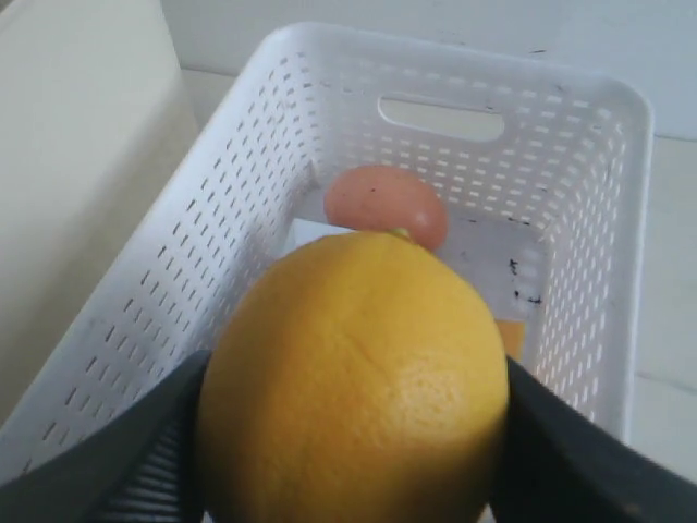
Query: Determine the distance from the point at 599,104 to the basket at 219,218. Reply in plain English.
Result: The straight-line distance between the point at 599,104 and the basket at 219,218 is 146 mm.
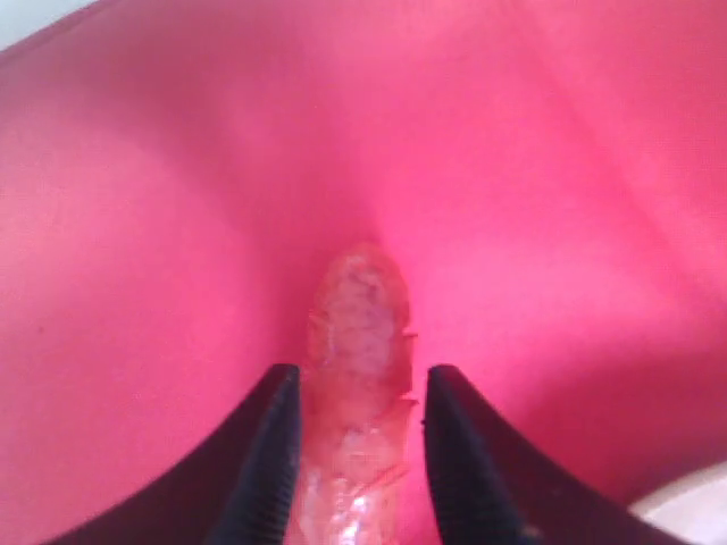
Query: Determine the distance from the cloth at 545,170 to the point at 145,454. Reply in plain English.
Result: The straight-line distance between the cloth at 545,170 and the point at 145,454 is 135 mm.
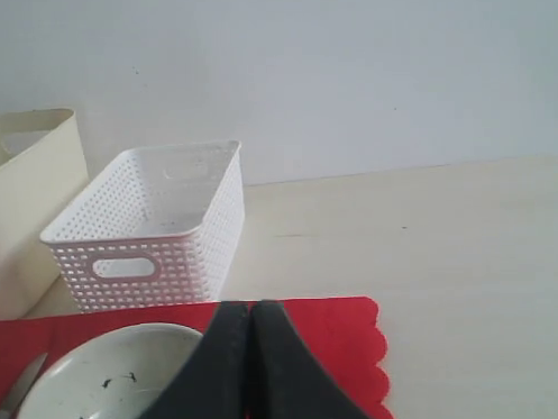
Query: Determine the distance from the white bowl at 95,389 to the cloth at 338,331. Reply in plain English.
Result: The straight-line distance between the white bowl at 95,389 and the cloth at 338,331 is 183 mm.
